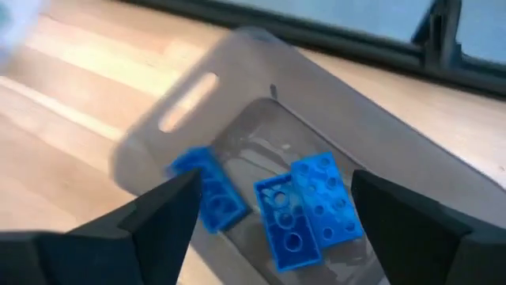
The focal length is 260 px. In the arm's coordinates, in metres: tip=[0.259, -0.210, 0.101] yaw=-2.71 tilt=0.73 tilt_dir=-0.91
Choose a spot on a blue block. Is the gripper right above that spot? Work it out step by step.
Blue block: pixel (294, 245)
Spot straight below the gripper: (287, 202)
Error right in the picture ≈ 0.003 m
Error up in the picture ≈ -0.027 m
Picture right, in the arm's axes = (cos(yaw), sin(yaw)) = (cos(-2.71), sin(-2.71)) = (-0.908, -0.418)
Picture up, in the arm's axes = (-sin(yaw), cos(yaw)) = (0.418, -0.908)
Move = error right · picture right + error up · picture up = 0.003 · (-0.908, -0.418) + (-0.027) · (0.418, -0.908) = (-0.014, 0.023) m
New position = tip + move = (0.259, -0.210) + (-0.014, 0.023) = (0.245, -0.187) m
Length of the move = √((-0.014)² + 0.023²) = 0.027 m
Lined up (within 0.02 m)? 0.027 ≥ 0.02, so no
